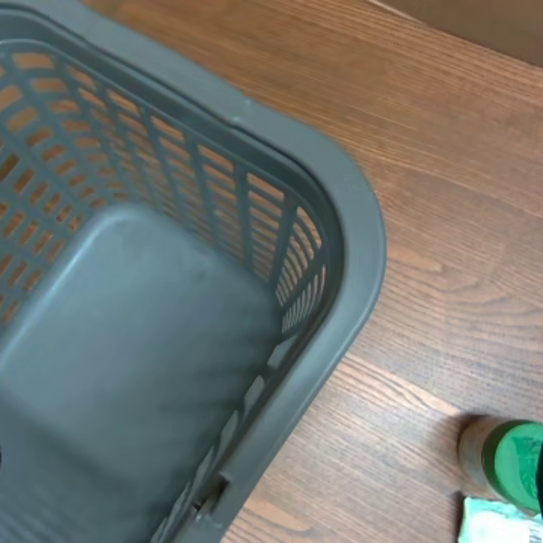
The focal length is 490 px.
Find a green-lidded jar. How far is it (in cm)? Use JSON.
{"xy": [500, 445], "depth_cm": 37.7}
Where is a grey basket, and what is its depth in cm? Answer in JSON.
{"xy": [73, 248], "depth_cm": 50.3}
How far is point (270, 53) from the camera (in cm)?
57.2
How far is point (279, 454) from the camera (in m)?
0.47
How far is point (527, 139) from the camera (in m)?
0.52
